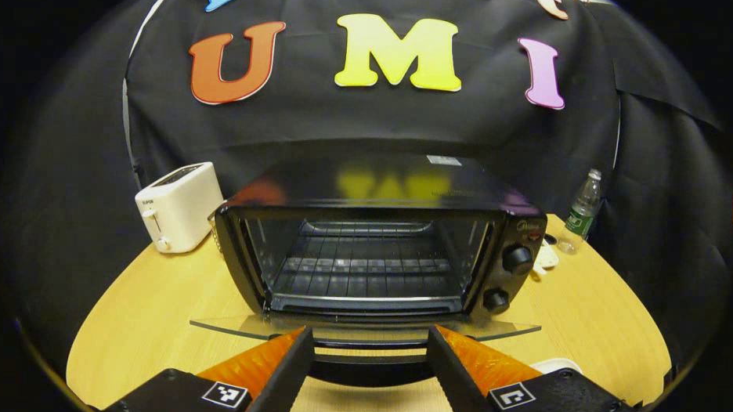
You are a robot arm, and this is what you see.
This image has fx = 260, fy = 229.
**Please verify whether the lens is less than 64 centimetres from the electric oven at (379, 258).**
yes

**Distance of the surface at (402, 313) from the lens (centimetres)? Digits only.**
24.8

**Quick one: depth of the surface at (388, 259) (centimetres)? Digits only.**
32.9

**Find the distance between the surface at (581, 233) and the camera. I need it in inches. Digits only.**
13.6

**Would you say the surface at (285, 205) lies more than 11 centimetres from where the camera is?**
yes

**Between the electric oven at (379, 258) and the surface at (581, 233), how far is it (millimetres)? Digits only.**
394

